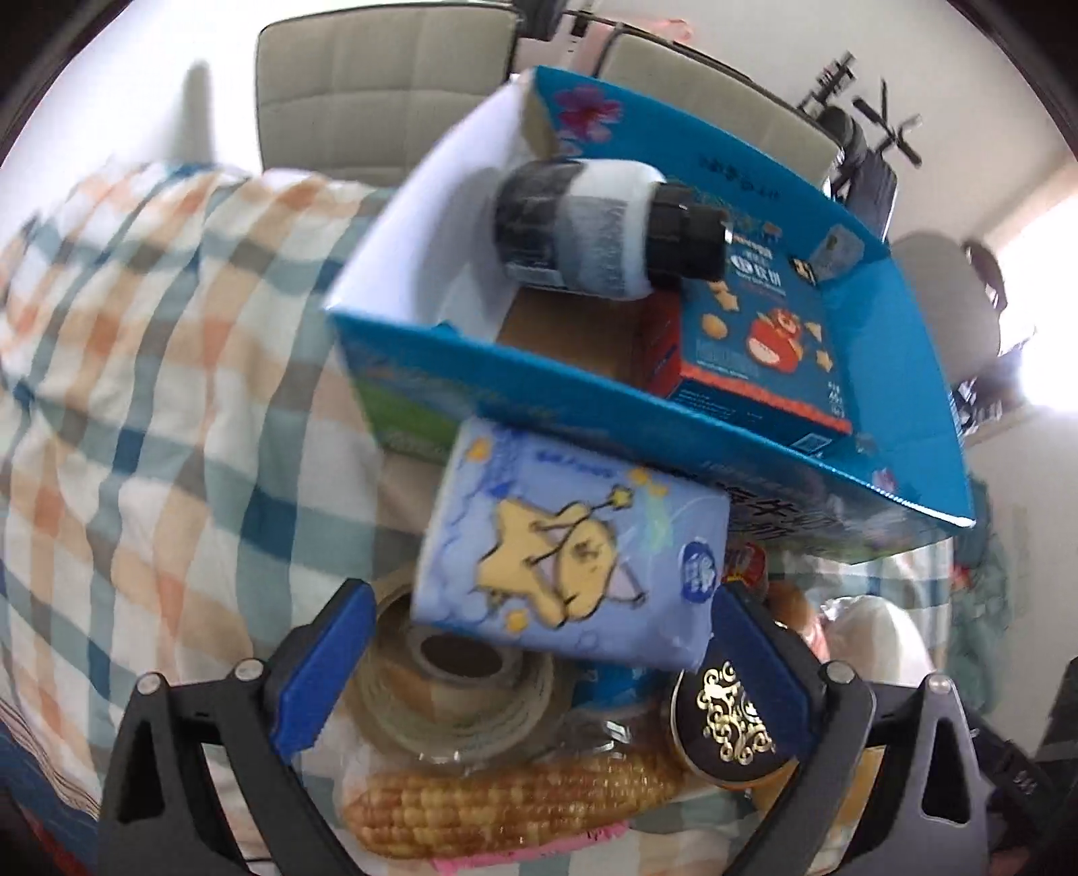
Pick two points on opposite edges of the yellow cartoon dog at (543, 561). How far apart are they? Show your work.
Actual span: about 3.8 cm
Edge pixels: (477, 569), (617, 553)
Span in the image = sqrt((617 - 477)^2 + (569 - 553)^2) = 141 px
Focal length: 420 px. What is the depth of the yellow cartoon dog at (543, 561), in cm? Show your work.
Depth = focal length * actual span / span in the image = 420 * 3.8 / 141 = 11.3 cm
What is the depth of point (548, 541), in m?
0.110
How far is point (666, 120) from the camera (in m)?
0.202
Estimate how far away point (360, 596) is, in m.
0.093
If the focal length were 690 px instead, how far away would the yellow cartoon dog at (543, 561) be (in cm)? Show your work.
Depth = focal length * actual span / span in the image = 690 * 3.8 / 141 = 18.6 cm
